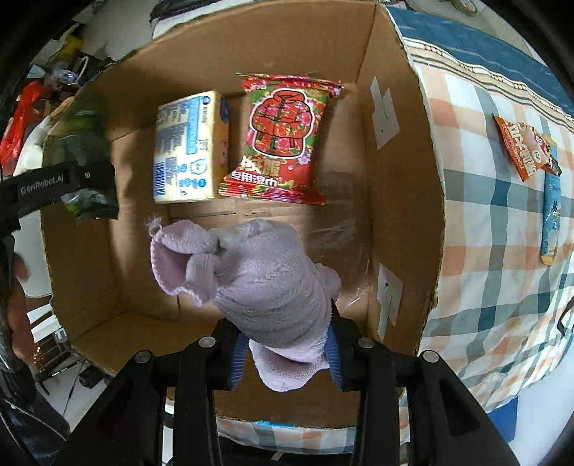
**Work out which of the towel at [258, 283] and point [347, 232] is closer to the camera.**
The closer one is the towel at [258, 283].

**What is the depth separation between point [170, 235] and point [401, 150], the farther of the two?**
Around 32 mm deeper.

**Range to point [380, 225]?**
About 148 mm from the camera.

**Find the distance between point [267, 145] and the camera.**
Approximately 146 mm.

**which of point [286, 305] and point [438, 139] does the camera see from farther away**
Probably point [438, 139].

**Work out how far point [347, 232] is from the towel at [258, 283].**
Approximately 123 mm.

